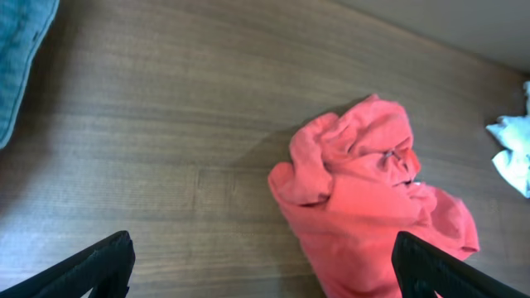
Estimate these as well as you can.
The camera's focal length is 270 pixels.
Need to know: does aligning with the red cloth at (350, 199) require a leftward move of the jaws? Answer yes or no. no
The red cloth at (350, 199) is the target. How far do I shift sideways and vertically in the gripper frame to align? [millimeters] right: 79, then down: 77
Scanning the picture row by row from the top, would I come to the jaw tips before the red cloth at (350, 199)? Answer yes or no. no
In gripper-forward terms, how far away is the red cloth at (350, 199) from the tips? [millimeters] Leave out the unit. 131
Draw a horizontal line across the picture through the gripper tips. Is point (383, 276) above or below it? below
